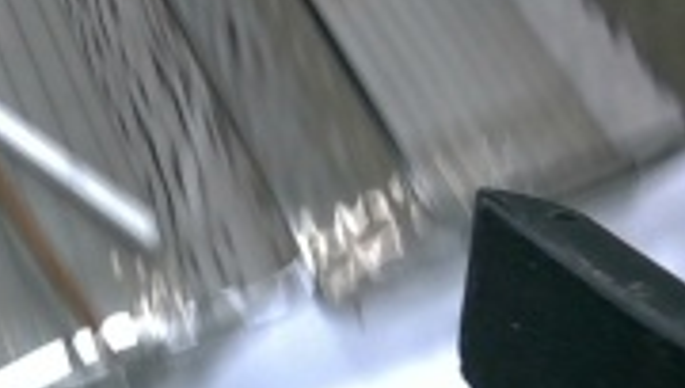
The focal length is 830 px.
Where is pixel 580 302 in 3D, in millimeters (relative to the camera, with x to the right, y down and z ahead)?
(21, 10, 84)

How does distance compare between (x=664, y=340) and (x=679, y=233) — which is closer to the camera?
(x=664, y=340)

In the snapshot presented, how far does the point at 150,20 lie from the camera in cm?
28.8

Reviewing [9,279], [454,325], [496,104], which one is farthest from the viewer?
[496,104]

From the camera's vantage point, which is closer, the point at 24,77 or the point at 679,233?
the point at 24,77

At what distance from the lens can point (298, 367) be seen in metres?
0.262

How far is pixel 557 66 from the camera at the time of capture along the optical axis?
0.363 m

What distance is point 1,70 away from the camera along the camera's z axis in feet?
0.869

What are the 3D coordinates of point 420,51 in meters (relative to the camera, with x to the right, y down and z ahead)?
(0.029, -0.057, 0.341)

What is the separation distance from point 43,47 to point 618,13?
212 mm

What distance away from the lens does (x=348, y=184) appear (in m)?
0.238

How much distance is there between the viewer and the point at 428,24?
35.0 cm

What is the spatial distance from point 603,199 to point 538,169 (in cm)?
2.5

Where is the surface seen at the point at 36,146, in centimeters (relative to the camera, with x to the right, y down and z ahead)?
(-9.8, -1.5, 25.3)

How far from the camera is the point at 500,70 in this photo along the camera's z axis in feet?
1.155

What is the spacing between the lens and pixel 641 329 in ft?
0.253

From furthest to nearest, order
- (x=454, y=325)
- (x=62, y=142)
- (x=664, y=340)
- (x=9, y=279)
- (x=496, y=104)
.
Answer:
(x=496, y=104)
(x=454, y=325)
(x=62, y=142)
(x=9, y=279)
(x=664, y=340)

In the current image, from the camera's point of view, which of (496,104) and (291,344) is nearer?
(291,344)

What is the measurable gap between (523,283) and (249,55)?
0.184 metres

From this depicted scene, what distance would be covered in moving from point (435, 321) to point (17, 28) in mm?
176

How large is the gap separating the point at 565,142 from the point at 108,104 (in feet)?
0.587

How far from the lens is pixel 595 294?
0.082 metres

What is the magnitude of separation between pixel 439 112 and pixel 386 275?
0.093 metres
